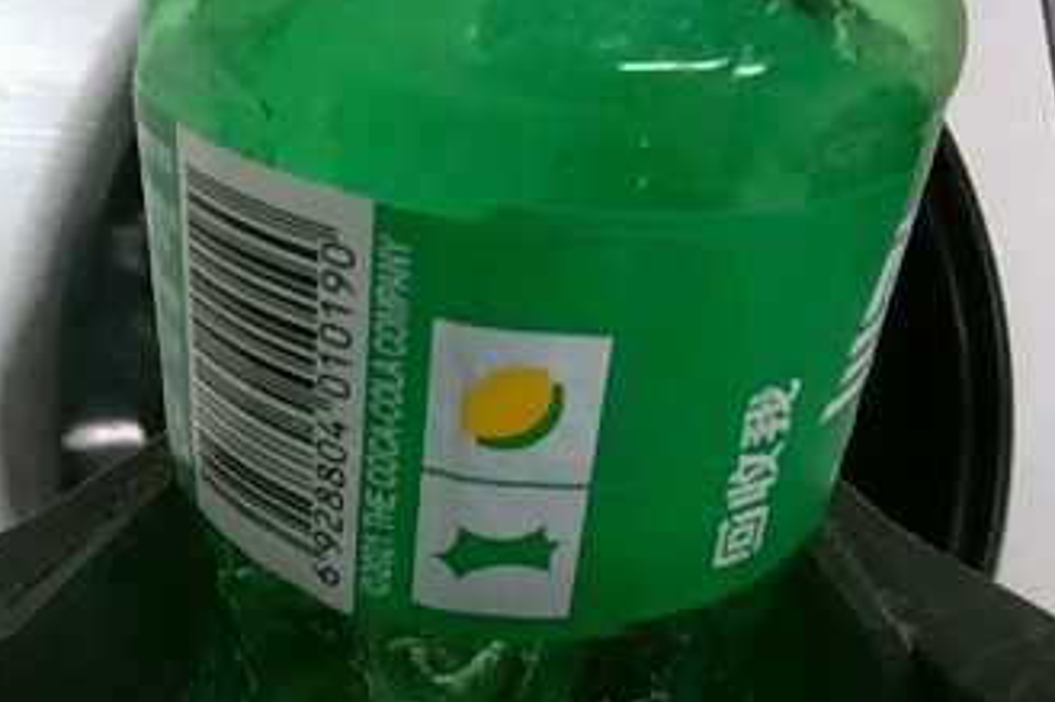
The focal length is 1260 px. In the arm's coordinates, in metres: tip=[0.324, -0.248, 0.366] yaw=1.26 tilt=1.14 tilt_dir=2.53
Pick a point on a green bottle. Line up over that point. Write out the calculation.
Green bottle: at (549, 110)
Where the gripper would land: (479, 454)
Gap right in the picture ~ -0.036 m (measured in the arm's xy plane; from this camera angle, the point appears right of the landing spot)
Gap up in the picture ~ 0.016 m
Picture right, in the arm's axes = (cos(yaw), sin(yaw)) = (cos(1.26), sin(1.26)) = (0.306, 0.952)
Picture up, in the arm's axes = (-sin(yaw), cos(yaw)) = (-0.952, 0.306)
Move = gap right * picture right + gap up * picture up = -0.036 * (0.306, 0.952) + 0.016 * (-0.952, 0.306) = (-0.026, -0.029) m
Goal = tip + move = (0.324, -0.248) + (-0.026, -0.029) = (0.298, -0.277) m
Length of the move = sqrt((-0.026)**2 + (-0.029)**2) = 0.039 m
Already lined up (within 0.02 m)? 0.039 >= 0.02, so no
